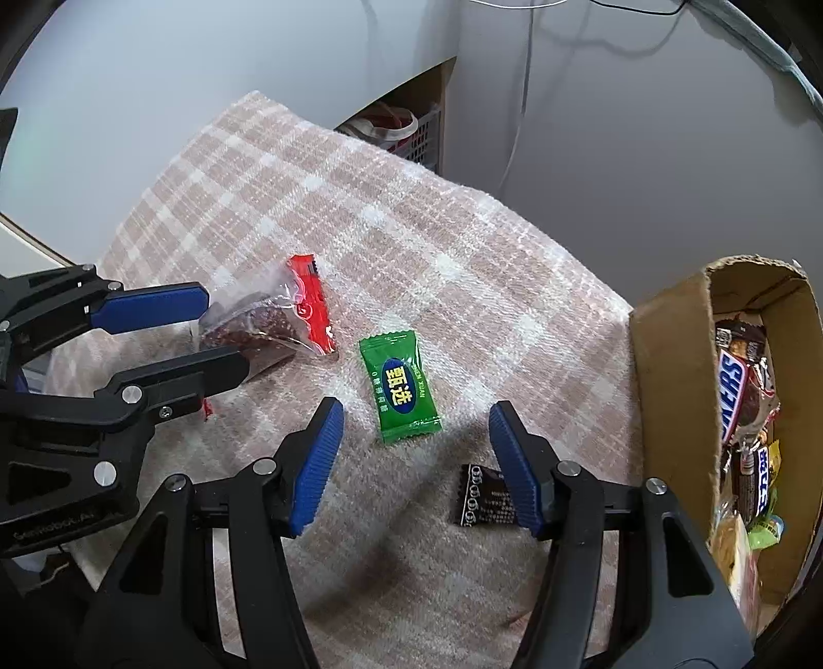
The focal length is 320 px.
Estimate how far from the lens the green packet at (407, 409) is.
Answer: 4.9 inches
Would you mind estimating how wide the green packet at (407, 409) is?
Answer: 0.8 inches
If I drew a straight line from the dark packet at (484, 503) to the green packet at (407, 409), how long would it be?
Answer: 2.0 inches
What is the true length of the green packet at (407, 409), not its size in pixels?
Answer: 1.7 inches
